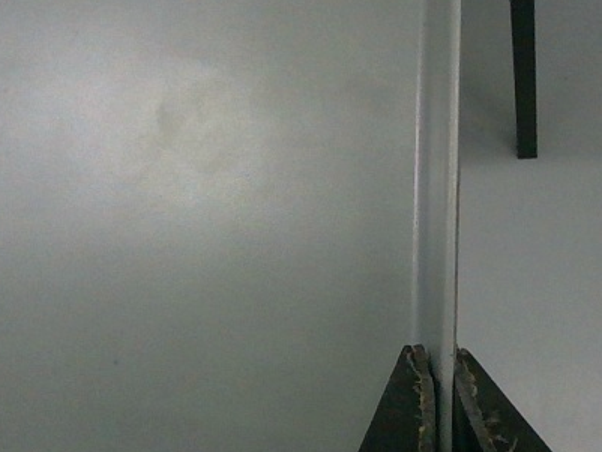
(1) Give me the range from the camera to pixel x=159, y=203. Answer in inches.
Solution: 5.0
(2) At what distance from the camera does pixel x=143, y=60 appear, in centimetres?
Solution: 13.3
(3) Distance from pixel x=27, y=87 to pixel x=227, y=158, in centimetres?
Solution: 5.2
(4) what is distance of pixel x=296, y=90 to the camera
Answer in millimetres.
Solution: 121
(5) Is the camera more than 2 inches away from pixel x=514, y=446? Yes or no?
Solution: Yes
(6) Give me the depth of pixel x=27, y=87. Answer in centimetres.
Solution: 14.2
